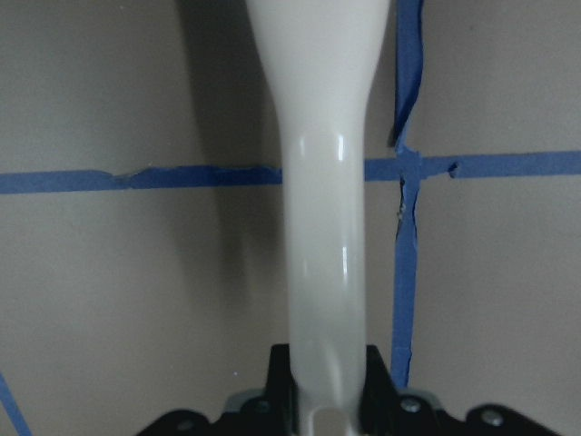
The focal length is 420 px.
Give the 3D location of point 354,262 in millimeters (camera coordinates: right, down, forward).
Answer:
(18, 13, 122)

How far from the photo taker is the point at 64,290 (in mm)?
218

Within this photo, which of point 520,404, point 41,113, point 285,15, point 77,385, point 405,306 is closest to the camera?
point 285,15

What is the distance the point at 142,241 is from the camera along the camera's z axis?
201 millimetres

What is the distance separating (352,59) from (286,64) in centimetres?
1.8

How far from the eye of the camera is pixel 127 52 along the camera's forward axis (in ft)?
0.533

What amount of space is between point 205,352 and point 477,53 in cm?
19.1

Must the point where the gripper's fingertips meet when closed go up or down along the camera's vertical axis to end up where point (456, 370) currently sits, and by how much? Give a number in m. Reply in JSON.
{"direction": "down", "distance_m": 0.020}

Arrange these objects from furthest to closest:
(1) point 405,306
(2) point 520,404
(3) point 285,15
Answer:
(2) point 520,404 > (1) point 405,306 > (3) point 285,15

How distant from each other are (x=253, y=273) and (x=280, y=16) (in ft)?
0.403

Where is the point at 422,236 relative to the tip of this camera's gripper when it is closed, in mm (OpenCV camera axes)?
(46, -50, 26)

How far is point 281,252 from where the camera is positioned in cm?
19.6

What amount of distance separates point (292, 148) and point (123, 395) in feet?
0.683

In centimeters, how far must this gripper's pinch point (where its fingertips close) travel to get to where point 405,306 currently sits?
6.3

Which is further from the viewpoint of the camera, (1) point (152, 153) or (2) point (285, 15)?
(1) point (152, 153)

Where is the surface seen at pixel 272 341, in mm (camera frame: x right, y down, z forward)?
(-10, 64, 222)

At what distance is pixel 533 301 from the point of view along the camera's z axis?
196mm

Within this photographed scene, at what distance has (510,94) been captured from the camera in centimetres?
15.7

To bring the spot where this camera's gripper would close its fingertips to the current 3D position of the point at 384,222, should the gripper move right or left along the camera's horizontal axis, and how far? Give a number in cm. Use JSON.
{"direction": "right", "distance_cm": 2.8}

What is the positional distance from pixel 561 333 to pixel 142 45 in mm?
227

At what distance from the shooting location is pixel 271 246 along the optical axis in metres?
0.196

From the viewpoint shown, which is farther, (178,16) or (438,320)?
(438,320)

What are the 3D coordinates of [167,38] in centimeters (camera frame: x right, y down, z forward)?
(-4.7, -6.9, 15.9)

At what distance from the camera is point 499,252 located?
7.32 inches

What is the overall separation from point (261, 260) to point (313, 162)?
9.3 cm

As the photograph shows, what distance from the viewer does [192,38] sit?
15.8 centimetres

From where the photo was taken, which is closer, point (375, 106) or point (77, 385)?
point (375, 106)
